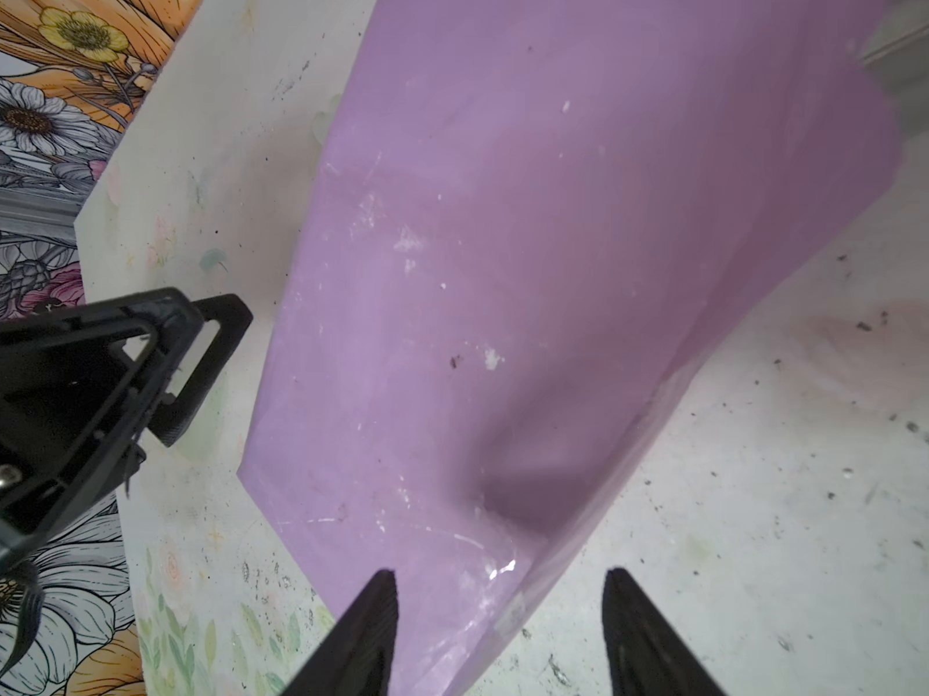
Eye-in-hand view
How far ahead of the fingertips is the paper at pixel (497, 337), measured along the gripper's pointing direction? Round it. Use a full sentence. Along where the gripper points, the separation between its tips and the paper at pixel (497, 337) is 4 cm.
